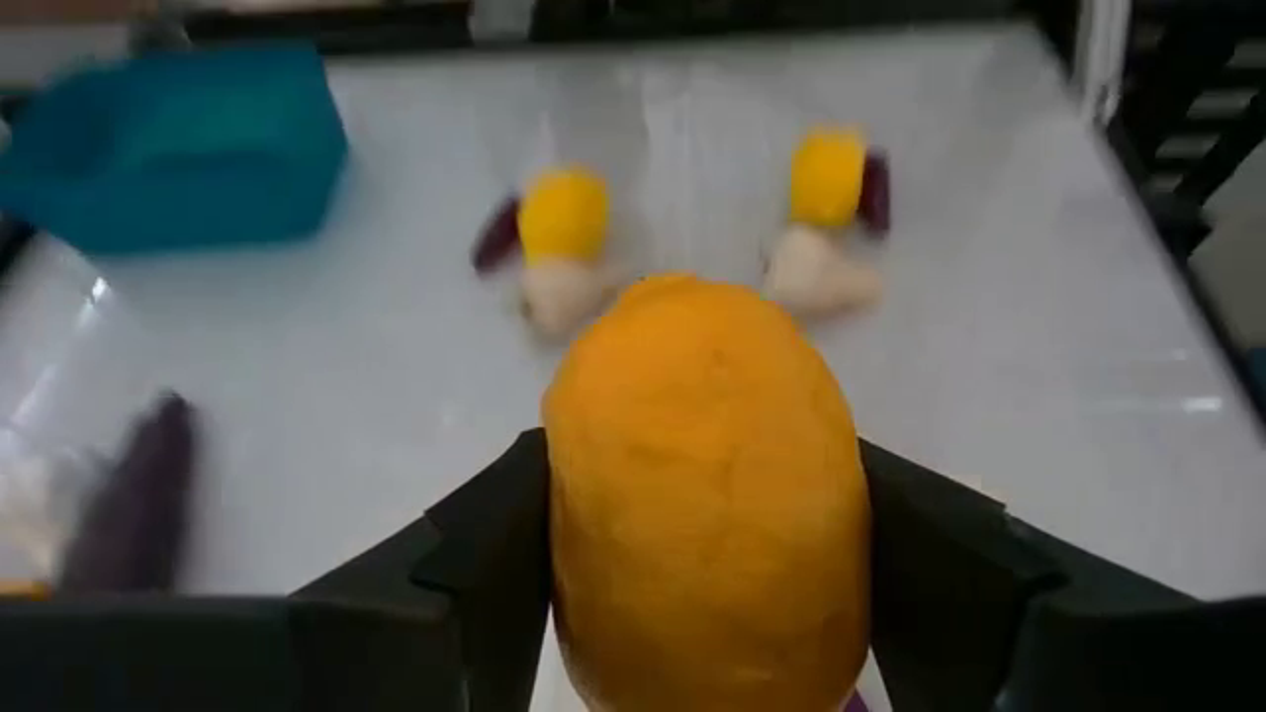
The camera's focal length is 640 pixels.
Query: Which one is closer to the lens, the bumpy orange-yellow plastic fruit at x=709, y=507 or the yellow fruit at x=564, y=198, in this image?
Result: the bumpy orange-yellow plastic fruit
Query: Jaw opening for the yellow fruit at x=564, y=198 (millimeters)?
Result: approx. 49 millimeters
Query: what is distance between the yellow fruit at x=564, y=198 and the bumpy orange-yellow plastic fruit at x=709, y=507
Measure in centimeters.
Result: approx. 30.7 centimeters
